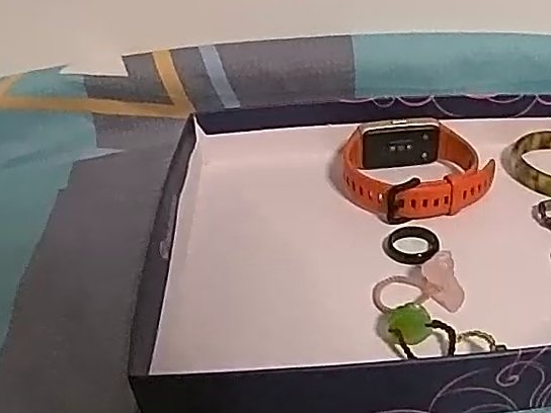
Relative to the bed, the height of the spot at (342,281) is 0 cm.
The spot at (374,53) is 3 cm above the bed.
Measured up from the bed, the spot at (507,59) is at 3 cm.
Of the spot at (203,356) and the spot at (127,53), the spot at (203,356) is lower.
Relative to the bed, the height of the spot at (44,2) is 8 cm.
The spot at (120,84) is 3 cm above the bed.
